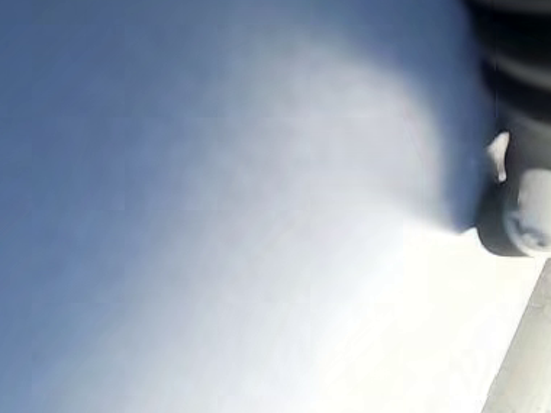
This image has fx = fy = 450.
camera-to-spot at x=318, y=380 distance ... 8 centimeters
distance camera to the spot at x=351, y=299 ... 8 centimeters
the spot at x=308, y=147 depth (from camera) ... 7 centimeters
